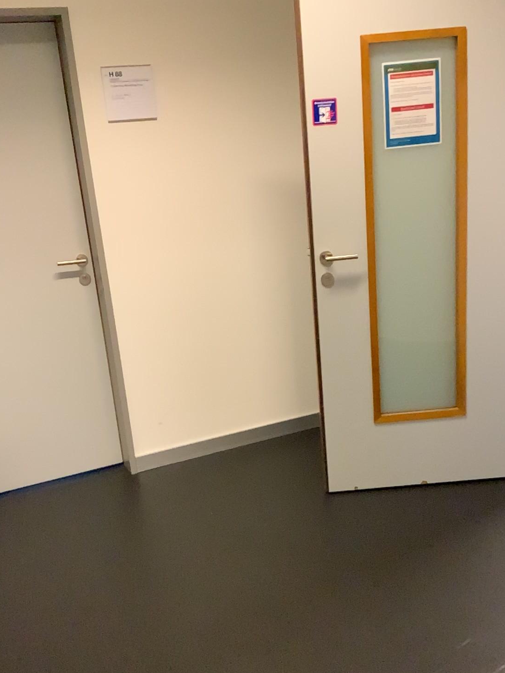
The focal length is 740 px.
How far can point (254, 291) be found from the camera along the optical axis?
3570 millimetres

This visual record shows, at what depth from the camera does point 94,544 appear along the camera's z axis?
2867 millimetres

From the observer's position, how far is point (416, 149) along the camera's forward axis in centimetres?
278

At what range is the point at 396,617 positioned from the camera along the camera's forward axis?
226 cm

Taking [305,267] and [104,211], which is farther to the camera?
[305,267]

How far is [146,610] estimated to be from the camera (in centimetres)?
242

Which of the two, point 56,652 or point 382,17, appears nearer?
point 56,652

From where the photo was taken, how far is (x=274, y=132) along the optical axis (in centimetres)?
346

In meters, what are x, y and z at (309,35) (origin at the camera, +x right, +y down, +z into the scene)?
(0.20, -1.07, 2.67)

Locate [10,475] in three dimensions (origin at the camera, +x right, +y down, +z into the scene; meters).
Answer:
(-1.11, 0.64, 3.39)

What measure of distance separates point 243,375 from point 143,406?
20.5 inches

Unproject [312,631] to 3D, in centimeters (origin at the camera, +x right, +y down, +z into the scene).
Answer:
(19, 91, 224)

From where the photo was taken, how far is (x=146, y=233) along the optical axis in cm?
328

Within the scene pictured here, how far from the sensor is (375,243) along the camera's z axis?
2871 millimetres

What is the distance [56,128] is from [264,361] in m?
1.43

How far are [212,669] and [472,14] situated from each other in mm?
2346

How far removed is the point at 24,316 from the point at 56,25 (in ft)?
3.97

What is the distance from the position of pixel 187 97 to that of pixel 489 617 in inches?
93.4

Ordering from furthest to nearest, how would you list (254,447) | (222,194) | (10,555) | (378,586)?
(254,447), (222,194), (10,555), (378,586)

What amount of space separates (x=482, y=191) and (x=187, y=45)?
1.39 metres

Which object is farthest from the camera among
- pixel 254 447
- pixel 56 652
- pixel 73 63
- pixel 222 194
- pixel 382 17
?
pixel 254 447

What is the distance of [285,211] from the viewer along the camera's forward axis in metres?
3.56

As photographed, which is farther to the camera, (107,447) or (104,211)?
(107,447)
